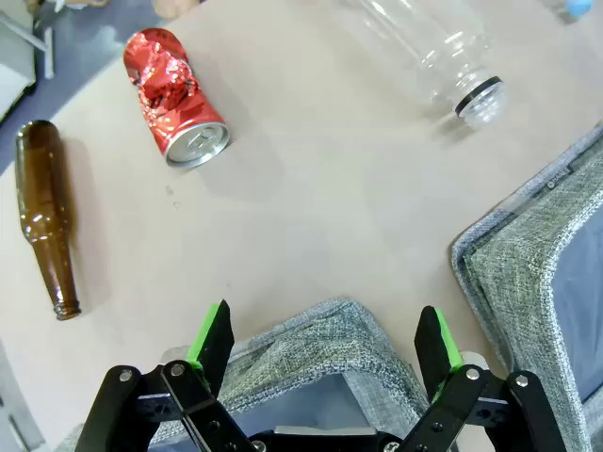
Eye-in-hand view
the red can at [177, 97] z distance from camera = 0.24 m.
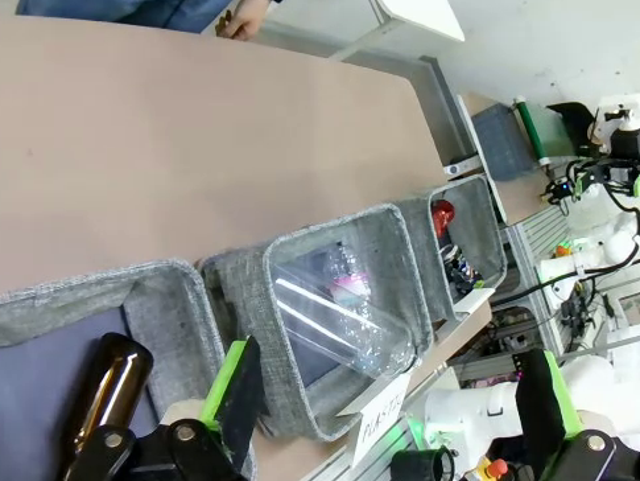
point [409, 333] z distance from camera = 0.76 m.
